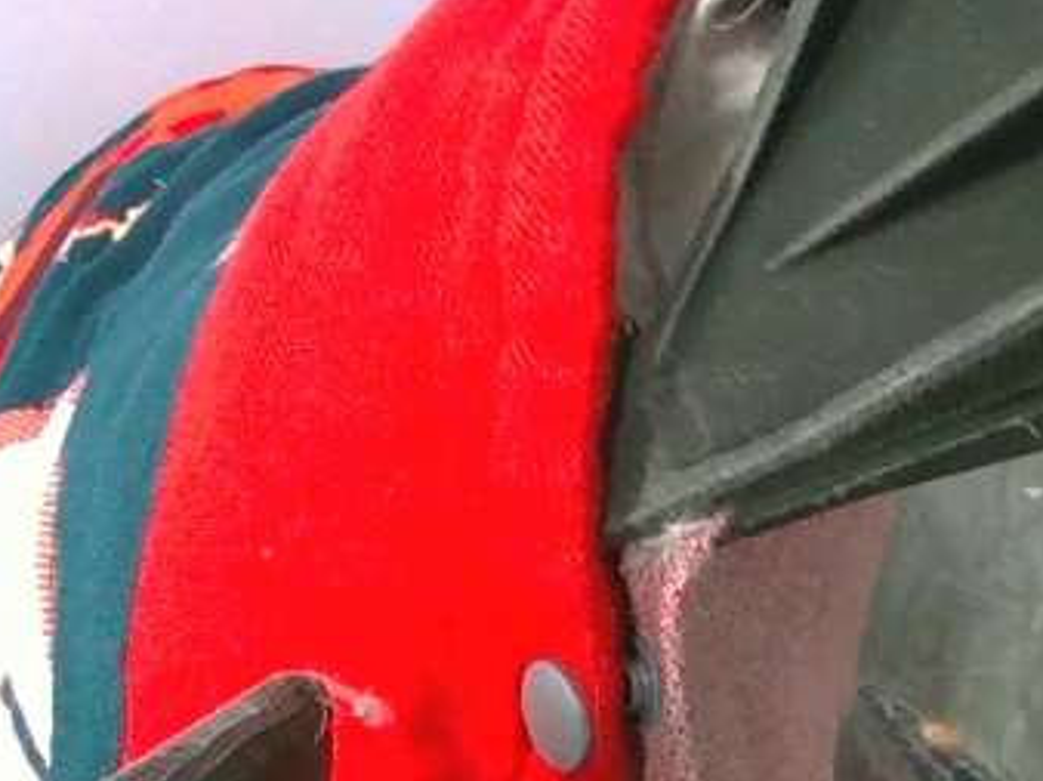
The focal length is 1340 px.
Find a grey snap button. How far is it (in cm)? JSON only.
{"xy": [550, 699], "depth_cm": 16.3}
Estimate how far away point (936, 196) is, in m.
0.147
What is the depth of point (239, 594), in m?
0.181
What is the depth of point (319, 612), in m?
0.177
